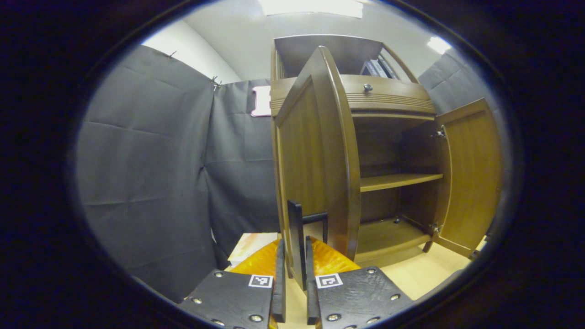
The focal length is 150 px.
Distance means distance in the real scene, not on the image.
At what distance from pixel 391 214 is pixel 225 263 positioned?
1.497 metres

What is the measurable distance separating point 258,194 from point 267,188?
0.088 metres

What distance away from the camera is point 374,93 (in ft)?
1.249

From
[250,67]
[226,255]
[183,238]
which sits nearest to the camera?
[183,238]

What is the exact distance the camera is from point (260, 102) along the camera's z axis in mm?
1205

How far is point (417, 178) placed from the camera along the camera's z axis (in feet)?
1.244

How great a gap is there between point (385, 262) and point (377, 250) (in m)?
0.086

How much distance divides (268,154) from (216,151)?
1.447ft

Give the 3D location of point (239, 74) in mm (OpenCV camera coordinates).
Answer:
(-1165, -2362, 2514)

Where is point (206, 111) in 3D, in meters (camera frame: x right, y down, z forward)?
(-0.780, -0.576, 1.095)

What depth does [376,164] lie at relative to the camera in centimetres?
71.7

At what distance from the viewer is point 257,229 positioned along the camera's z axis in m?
1.092

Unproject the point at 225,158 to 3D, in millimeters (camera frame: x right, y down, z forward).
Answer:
(-535, -77, 1089)

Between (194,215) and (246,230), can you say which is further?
(246,230)

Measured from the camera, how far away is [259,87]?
122.2 centimetres

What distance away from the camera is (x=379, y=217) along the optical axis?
0.706 m

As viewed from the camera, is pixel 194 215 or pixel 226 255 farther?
pixel 226 255

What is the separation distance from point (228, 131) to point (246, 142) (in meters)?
0.203

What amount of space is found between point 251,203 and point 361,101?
1.052 meters

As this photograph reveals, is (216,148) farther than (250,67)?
No

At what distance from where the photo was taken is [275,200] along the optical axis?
43.55 inches

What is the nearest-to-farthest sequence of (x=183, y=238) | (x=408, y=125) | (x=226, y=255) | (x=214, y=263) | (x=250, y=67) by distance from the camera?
(x=408, y=125) < (x=183, y=238) < (x=214, y=263) < (x=226, y=255) < (x=250, y=67)

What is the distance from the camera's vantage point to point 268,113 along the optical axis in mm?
1197
